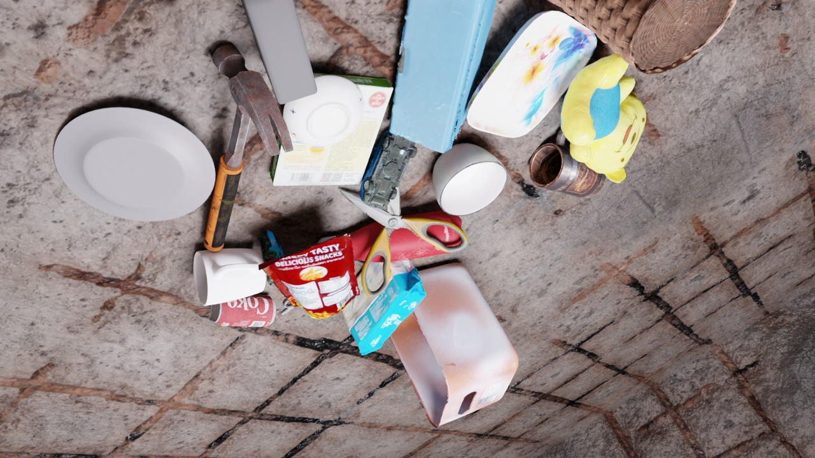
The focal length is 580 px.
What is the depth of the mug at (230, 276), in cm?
86.6
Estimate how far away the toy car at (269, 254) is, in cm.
91.2
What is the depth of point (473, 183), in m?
0.88
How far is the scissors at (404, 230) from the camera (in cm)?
91.6
